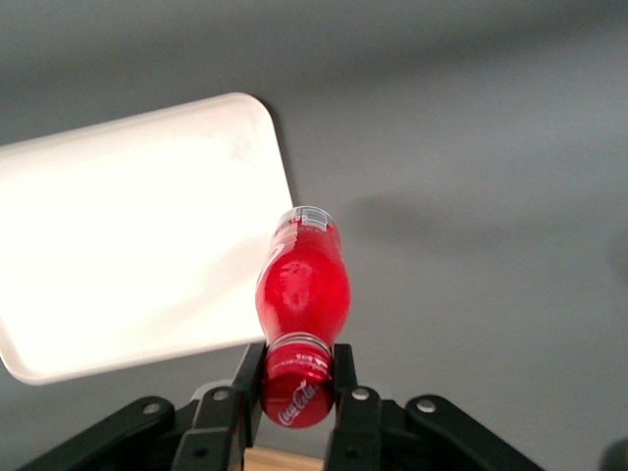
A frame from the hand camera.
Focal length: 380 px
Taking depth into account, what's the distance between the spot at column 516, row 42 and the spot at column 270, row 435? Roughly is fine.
53 centimeters
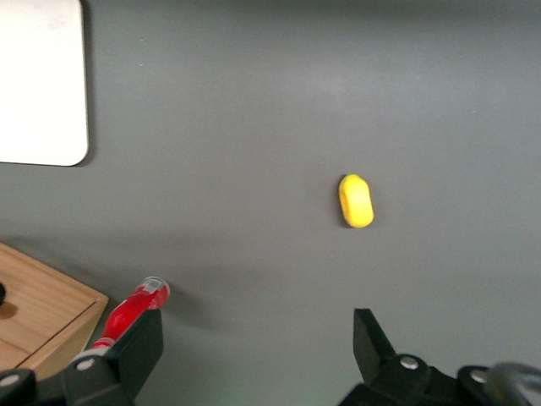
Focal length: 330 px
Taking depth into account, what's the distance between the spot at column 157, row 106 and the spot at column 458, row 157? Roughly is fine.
49 centimeters
